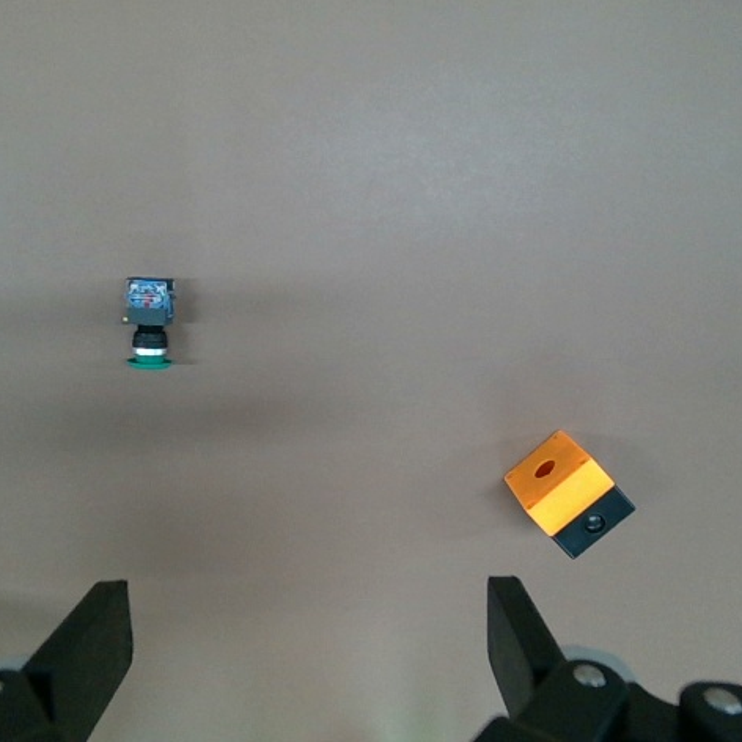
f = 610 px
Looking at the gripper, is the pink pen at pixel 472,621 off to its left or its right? I don't see any pink pen in this image.
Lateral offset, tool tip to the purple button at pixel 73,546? I'd need a view that shows the purple button, and this one doesn't.
Is the orange block at pixel 565,488 inside 11 inches of the manipulator's finger tips? Answer yes or no. no
